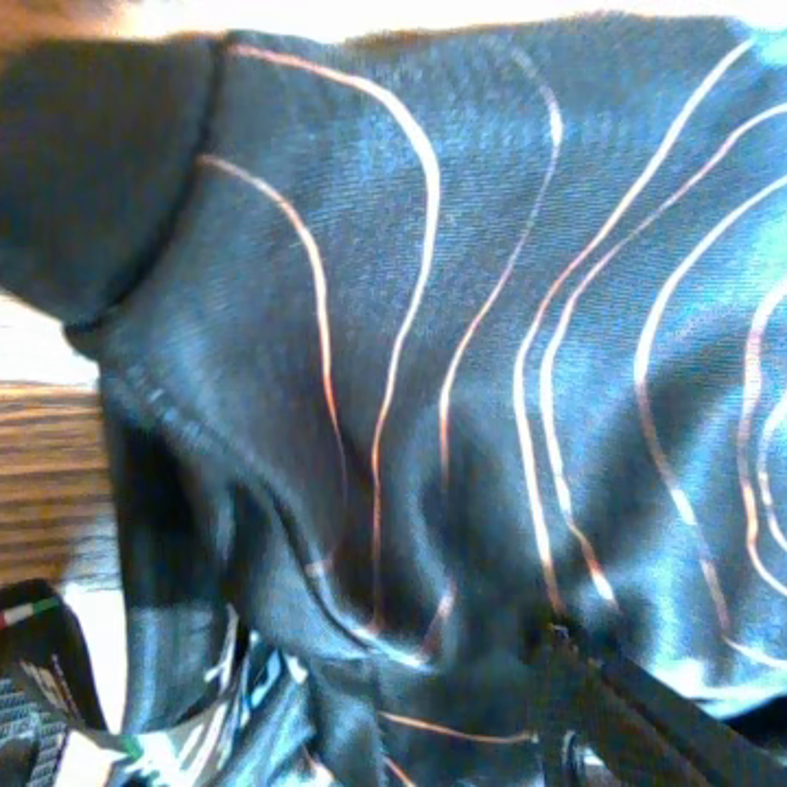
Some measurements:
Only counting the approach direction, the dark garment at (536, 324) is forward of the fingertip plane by 7 mm.
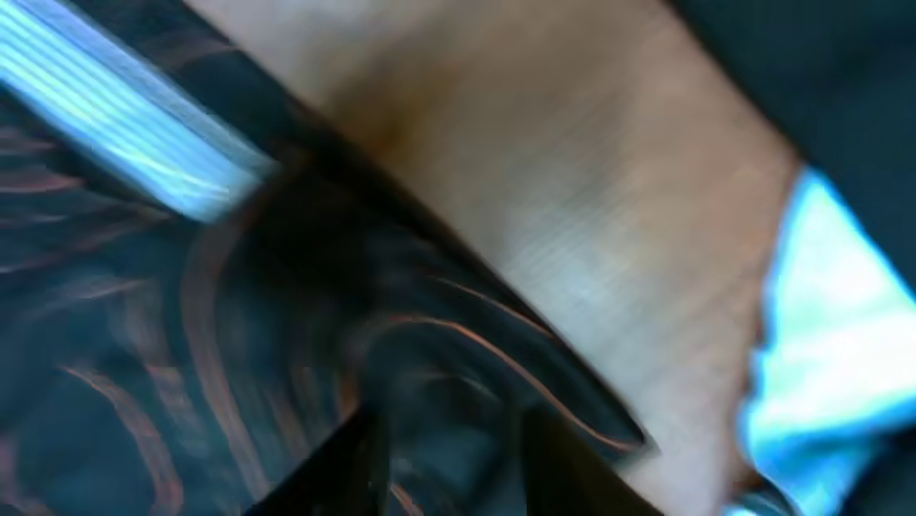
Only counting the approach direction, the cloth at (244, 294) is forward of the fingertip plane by 27 mm.
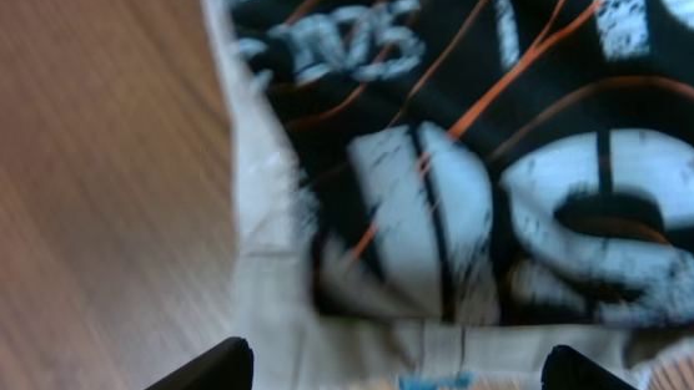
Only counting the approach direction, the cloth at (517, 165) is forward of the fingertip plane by 108 mm.
